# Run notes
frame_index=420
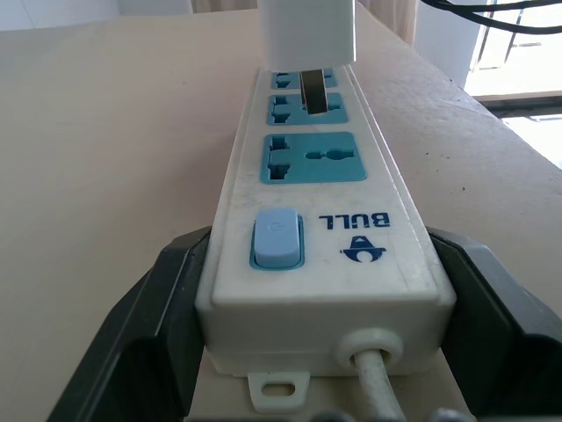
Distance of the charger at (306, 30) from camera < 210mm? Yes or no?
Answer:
yes
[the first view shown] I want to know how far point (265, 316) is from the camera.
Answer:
74mm
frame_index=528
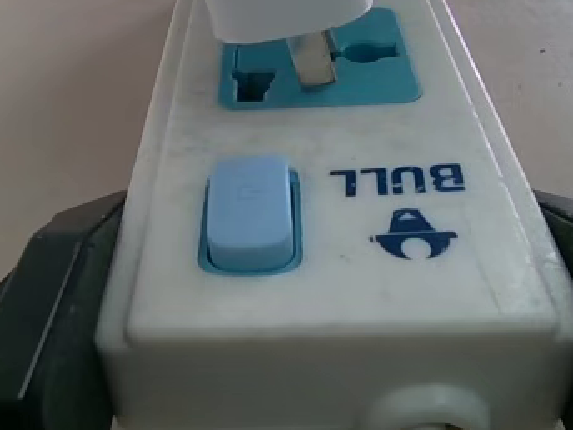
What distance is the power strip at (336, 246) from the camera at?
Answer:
84mm
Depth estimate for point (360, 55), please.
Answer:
119mm
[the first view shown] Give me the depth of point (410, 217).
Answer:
90mm
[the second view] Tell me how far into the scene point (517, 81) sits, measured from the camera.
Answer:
163mm
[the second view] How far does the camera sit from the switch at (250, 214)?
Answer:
84mm
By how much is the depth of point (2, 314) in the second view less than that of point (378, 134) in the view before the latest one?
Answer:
58mm
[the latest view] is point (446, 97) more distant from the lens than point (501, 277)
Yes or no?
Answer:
yes
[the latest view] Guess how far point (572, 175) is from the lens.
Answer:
138mm
